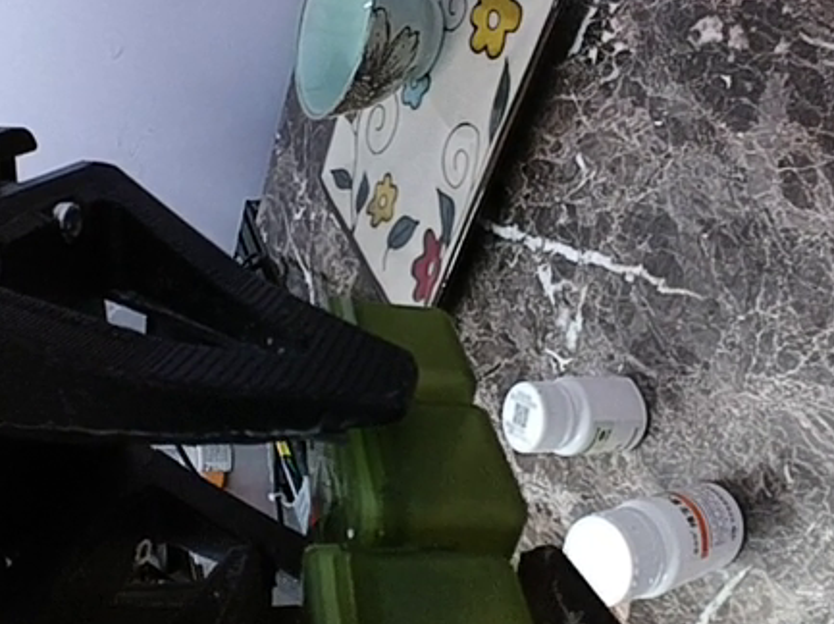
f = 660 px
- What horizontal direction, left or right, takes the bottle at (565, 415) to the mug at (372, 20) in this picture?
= left
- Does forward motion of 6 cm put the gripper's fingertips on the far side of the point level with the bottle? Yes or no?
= No.
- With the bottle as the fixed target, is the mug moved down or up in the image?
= down
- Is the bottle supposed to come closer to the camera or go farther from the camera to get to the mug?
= farther
